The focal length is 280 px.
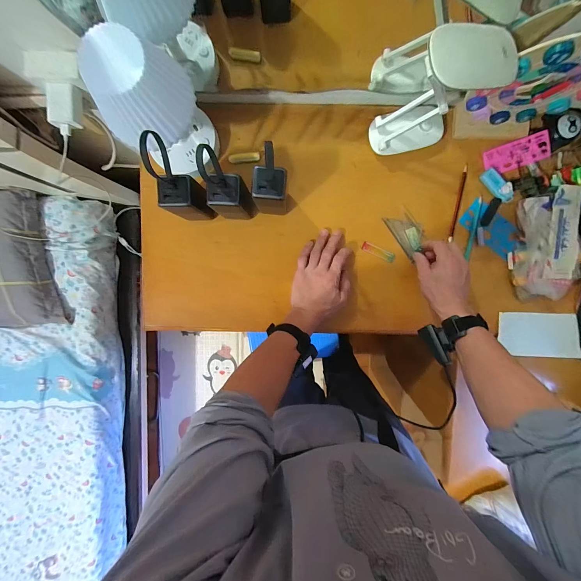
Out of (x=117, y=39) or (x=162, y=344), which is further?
(x=162, y=344)

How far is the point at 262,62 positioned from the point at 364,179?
11.65 inches

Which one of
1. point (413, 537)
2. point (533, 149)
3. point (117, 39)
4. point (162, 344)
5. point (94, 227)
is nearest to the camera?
point (413, 537)

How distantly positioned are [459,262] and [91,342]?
105.6 centimetres

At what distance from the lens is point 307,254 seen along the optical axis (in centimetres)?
54.0

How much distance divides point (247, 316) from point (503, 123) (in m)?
0.635

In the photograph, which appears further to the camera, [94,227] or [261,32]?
[94,227]

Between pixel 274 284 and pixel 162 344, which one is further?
pixel 162 344

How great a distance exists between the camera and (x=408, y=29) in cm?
52.5

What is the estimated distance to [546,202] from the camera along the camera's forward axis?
1.743 ft

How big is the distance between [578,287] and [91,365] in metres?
1.294

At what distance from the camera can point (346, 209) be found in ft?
1.828

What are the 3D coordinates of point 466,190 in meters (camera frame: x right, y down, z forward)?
(0.349, -0.198, 0.548)

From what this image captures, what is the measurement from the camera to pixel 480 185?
1.787 ft

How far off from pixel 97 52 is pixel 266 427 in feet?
1.567

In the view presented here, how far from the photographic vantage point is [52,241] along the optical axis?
0.848 meters

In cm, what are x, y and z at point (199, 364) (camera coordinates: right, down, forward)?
(-44.8, 36.2, 135.9)

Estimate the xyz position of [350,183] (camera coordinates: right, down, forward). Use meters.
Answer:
(0.119, -0.213, 0.550)

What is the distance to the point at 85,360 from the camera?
88.6 centimetres

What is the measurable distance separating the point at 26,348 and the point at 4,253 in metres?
0.310

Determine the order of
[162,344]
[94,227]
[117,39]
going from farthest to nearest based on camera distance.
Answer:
[162,344] > [94,227] > [117,39]

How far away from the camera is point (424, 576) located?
196 millimetres

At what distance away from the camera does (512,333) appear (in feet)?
1.856
